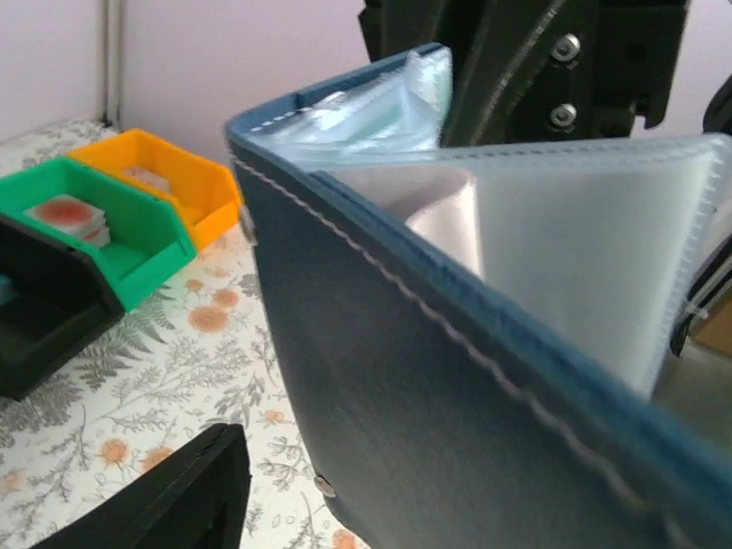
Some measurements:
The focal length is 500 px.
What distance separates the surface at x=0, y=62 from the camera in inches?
25.0 inches
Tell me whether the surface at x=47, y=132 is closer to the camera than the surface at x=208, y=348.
No
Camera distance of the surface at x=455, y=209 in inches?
2.8 inches
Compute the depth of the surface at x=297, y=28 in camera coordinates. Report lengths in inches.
28.2 inches
